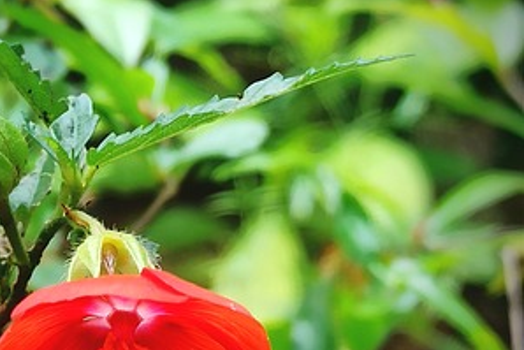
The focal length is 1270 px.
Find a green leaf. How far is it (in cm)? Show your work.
Pixel: (211, 113)
Edges: (88, 155), (380, 60)
Size in pixels = √((380 - 88)² + (155 - 60)²) = 307 px
Physical size ≈ 5.1 cm
Depth = focal length · physical size / size in pixels = 1270 · 5.1 / 307 = 21.1 cm
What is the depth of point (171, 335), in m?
0.25
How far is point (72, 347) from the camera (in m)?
0.24
